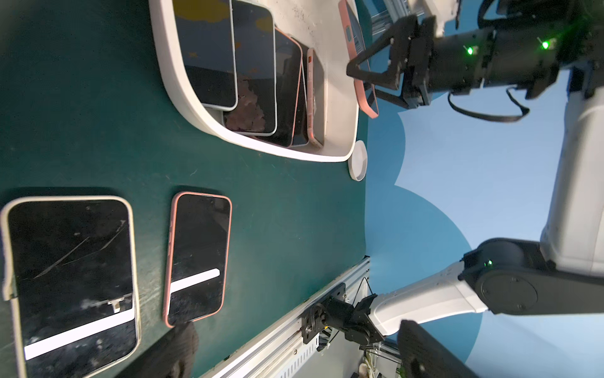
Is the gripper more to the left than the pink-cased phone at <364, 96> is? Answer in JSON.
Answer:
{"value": true}
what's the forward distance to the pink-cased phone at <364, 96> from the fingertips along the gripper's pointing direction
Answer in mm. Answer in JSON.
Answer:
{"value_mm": 249}
